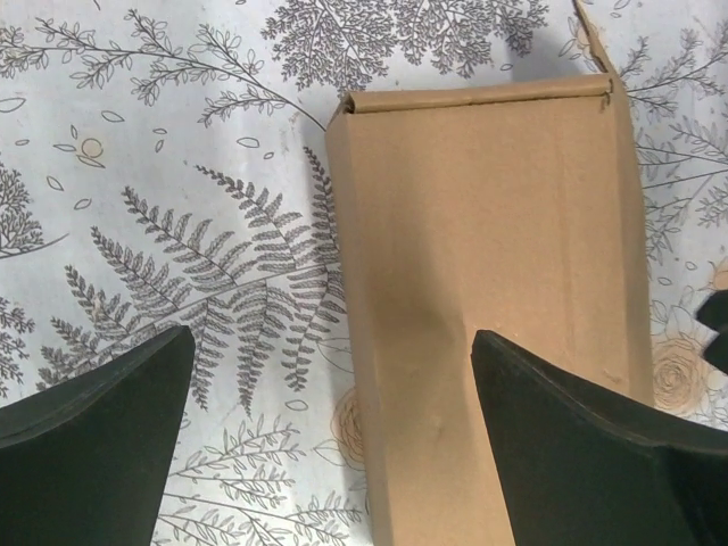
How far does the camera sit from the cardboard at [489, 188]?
about 6.2 in
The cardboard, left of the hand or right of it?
right
